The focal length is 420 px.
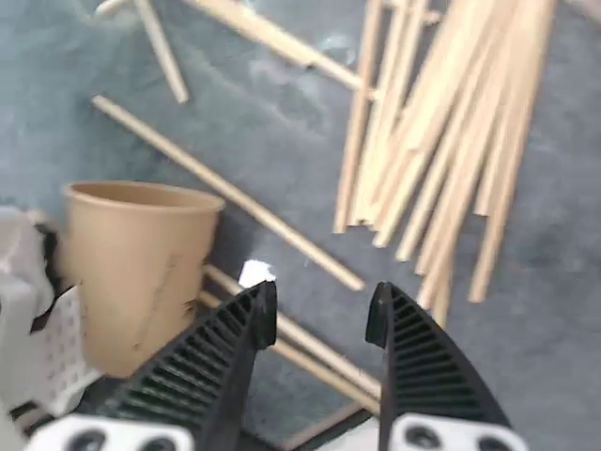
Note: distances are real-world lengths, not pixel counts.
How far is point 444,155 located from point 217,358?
16.4 centimetres

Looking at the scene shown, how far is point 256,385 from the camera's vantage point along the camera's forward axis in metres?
0.239

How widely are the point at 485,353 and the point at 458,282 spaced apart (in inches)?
1.55

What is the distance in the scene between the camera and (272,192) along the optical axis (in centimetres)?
23.7

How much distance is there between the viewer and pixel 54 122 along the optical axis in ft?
0.843

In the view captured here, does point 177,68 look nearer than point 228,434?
No

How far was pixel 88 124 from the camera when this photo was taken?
0.833ft

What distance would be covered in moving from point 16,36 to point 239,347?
0.274 m

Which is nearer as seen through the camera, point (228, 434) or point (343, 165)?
point (228, 434)

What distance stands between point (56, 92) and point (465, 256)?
10.09 inches

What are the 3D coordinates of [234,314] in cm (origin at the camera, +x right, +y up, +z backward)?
(-2.1, -2.4, -11.7)

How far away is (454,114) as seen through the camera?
219mm

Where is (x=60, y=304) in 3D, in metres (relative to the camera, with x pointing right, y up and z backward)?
(-0.140, -0.044, -0.239)

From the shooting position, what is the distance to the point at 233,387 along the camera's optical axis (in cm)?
9.6

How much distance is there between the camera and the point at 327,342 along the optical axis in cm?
23.3

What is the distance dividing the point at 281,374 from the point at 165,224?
107 millimetres

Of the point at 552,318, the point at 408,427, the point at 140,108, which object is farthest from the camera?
the point at 140,108

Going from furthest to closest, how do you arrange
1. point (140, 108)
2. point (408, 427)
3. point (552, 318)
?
point (140, 108), point (552, 318), point (408, 427)

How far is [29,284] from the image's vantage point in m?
0.226

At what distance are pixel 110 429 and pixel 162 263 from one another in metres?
0.130

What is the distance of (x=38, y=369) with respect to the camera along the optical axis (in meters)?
0.238

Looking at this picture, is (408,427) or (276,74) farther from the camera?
(276,74)

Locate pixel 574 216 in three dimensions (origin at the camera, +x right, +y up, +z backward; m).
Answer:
(0.134, 0.005, -0.215)
